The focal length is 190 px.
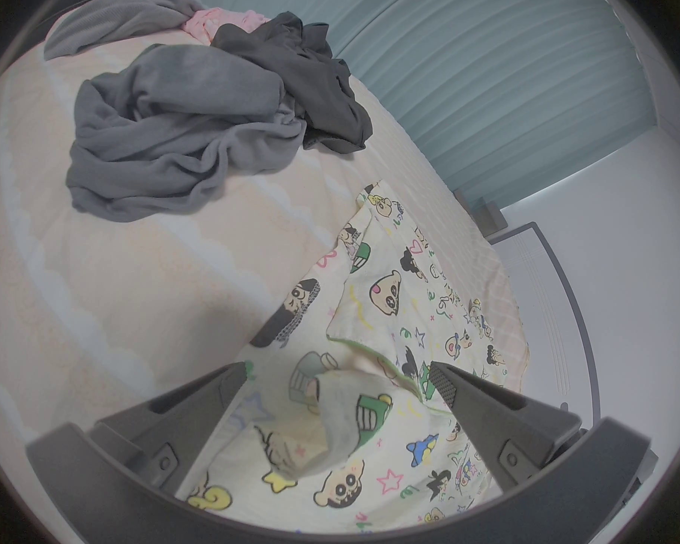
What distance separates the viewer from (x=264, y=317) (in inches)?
4.37

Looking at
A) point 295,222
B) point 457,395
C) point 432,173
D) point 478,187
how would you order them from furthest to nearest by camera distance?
1. point 478,187
2. point 432,173
3. point 295,222
4. point 457,395

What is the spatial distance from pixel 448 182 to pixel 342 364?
167.7cm

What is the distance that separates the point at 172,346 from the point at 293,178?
0.163 m

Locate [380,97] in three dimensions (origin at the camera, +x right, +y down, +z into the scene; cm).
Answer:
(26.4, -111.2, 96.4)

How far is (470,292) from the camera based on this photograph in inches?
19.02

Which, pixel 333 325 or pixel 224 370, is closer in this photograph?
pixel 224 370

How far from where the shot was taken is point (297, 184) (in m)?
0.170

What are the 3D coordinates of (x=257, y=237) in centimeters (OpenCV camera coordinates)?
(-5.7, -2.4, 12.7)

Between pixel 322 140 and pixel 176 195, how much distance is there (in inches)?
7.71

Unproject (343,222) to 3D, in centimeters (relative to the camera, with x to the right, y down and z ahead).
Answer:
(0.4, -5.0, 19.1)

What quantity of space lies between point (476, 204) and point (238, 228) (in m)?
1.910

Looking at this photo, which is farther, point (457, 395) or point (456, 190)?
point (456, 190)

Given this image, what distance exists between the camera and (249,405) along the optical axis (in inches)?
3.28

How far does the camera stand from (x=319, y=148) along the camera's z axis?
0.220 meters

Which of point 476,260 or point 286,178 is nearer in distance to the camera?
point 286,178

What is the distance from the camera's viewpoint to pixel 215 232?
10.8cm

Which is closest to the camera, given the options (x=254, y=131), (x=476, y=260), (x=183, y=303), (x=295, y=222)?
(x=183, y=303)

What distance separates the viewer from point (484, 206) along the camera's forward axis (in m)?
1.342

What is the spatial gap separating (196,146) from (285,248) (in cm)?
9.2

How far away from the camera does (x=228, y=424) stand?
0.073 m

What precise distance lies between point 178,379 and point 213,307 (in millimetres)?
42

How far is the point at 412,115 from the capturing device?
100.7 centimetres
